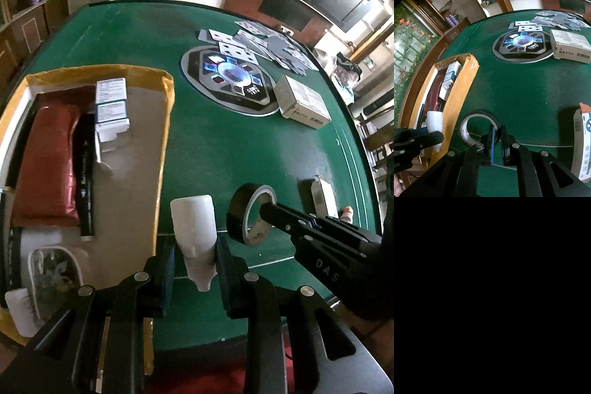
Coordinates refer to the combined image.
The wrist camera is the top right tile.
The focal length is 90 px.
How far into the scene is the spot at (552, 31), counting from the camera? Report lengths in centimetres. That's 14.5 cm.
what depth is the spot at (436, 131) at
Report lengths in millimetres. 110 mm, roughly.
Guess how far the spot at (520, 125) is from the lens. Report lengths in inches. 5.6 in from the camera.
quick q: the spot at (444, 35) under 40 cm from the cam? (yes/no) no
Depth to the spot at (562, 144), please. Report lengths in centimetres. 10.0 cm, roughly.
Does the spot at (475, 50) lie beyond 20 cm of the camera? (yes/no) yes
